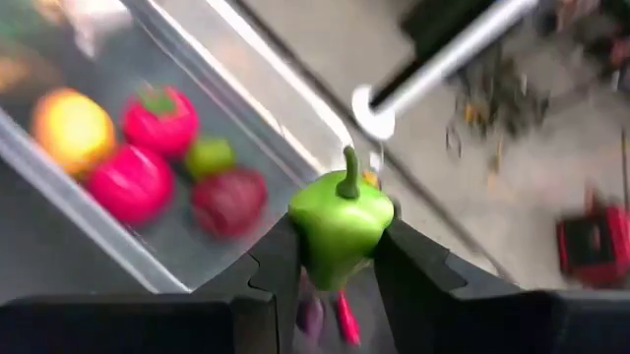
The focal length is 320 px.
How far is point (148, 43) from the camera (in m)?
0.39
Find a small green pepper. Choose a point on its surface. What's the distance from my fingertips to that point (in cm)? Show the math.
Where the fingertips would meet: at (345, 229), depth: about 10.9 cm
Small green pepper: at (339, 218), depth: about 9.1 cm
Ahead = object depth - fingertip depth = 9.1 - 10.9 = -1.8 cm
Right of the fingertips: about -0.3 cm
Down from the fingertips: about -0.6 cm
Distance = sqrt(ahead^2 + right^2 + down^2) = sqrt((-1.8)^2 + (-0.3)^2 + (-0.6)^2) = 1.9 cm
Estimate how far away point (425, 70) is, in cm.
151.8
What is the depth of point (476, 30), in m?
1.29
